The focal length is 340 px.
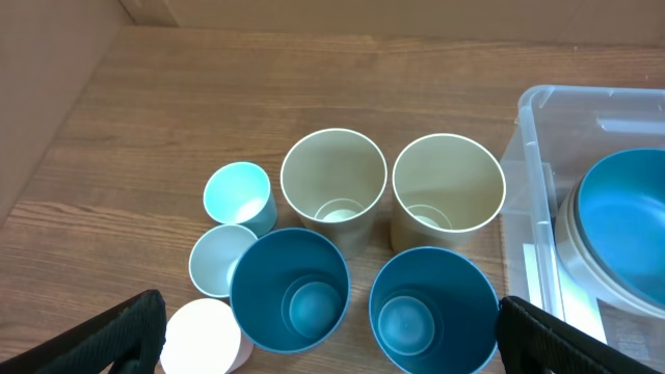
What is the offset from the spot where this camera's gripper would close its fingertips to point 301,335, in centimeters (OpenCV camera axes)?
(-3.4, 12.4, 26.6)

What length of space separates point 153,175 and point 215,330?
11.31 inches

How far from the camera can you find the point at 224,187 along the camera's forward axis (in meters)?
0.404

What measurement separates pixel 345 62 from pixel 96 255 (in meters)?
0.467

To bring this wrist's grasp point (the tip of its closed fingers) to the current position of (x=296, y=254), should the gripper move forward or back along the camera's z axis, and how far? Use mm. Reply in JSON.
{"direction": "forward", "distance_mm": 216}

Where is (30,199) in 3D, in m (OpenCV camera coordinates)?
(-0.452, 0.018, 0.497)

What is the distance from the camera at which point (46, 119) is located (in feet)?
1.739

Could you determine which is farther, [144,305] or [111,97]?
[111,97]

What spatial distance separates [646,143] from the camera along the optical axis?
1.244 ft

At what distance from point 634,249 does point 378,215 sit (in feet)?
0.931

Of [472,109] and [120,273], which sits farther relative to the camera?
[472,109]

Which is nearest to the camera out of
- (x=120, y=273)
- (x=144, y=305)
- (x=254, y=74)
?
(x=144, y=305)

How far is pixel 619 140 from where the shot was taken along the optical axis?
383 millimetres

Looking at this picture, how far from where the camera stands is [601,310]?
37.0cm

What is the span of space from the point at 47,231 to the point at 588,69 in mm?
838

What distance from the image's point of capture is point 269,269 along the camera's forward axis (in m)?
0.310

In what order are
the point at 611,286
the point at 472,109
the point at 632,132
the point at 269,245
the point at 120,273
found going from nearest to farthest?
1. the point at 269,245
2. the point at 611,286
3. the point at 632,132
4. the point at 120,273
5. the point at 472,109

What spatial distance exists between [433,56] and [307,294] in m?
0.425

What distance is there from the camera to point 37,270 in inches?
17.58

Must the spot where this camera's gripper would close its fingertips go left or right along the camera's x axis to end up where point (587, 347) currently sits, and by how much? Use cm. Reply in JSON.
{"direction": "right", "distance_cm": 5.0}

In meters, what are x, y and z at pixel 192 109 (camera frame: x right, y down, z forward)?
(-0.230, -0.128, 0.547)

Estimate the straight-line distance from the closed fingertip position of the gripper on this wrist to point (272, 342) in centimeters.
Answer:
19.3

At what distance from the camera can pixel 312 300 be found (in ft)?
1.259

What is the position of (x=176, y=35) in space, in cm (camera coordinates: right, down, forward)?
(-29.7, -28.6, 63.0)

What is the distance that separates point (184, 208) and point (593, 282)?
0.495m

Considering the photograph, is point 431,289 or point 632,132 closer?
point 431,289

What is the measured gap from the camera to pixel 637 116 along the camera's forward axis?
35.6 centimetres
